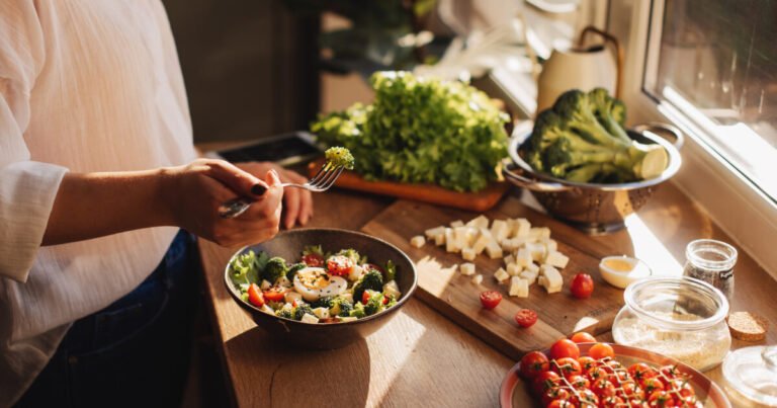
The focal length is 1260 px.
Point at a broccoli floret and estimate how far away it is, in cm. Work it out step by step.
Location: (590, 142)
Edges: (534, 128), (667, 162)
Size in the image = √((667 - 534)² + (162 - 128)²) = 137 px
True size ≈ 17.7 cm
Depth = focal length × true size / size in the image = 1260 × 17.7 / 137 = 162.8 cm
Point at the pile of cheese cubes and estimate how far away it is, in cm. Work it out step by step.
Location: (501, 242)
Edges: (426, 230), (564, 266)
Size in the image = √((564 - 426)² + (266 - 230)²) = 143 px
True size ≈ 17.7 cm
Depth = focal length × true size / size in the image = 1260 × 17.7 / 143 = 156.0 cm
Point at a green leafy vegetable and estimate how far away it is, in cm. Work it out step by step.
Location: (422, 132)
Edges: (313, 124), (505, 142)
Size in the image = √((505 - 313)² + (142 - 124)²) = 193 px
True size ≈ 26.9 cm
Depth = focal length × true size / size in the image = 1260 × 26.9 / 193 = 175.6 cm
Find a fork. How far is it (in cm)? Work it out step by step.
Location: (309, 185)
Edges: (219, 213), (342, 171)
Size in the image = √((342 - 219)² + (213 - 171)²) = 130 px
True size ≈ 14.6 cm
Depth = focal length × true size / size in the image = 1260 × 14.6 / 130 = 141.5 cm
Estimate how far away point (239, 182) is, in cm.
130.4
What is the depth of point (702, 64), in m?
1.70
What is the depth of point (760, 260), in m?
1.53
